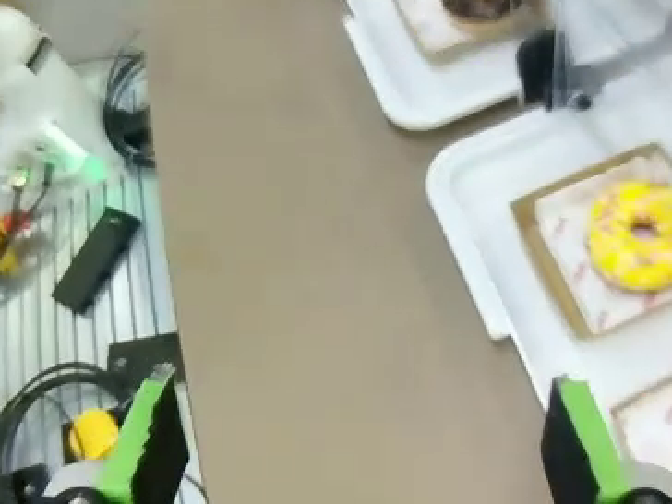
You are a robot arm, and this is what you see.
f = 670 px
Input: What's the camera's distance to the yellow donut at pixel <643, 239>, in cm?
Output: 48.0
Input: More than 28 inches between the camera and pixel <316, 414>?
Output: no
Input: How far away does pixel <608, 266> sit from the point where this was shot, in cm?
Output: 47.8
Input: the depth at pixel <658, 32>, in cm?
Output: 39.1
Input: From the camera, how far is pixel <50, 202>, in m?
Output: 0.934
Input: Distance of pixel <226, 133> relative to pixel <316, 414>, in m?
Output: 0.324
